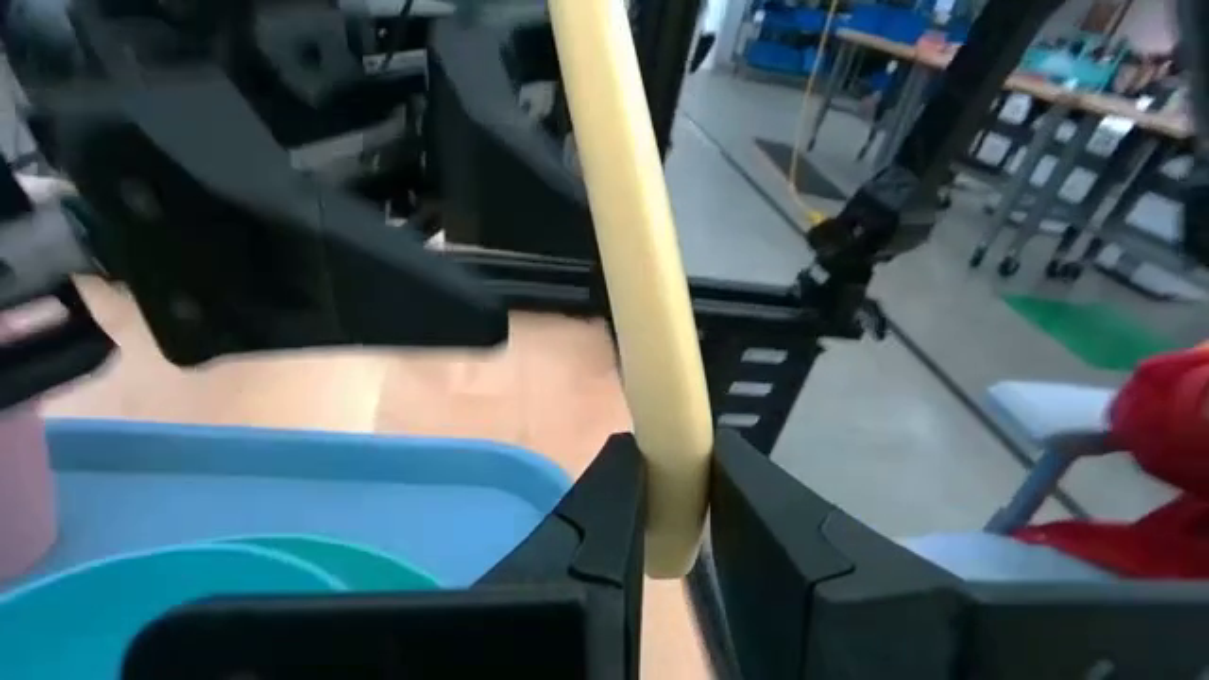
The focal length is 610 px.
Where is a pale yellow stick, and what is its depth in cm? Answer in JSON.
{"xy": [597, 59], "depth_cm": 9.7}
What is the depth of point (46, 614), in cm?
20.1
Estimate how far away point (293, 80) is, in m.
0.15
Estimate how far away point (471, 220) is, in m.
0.17
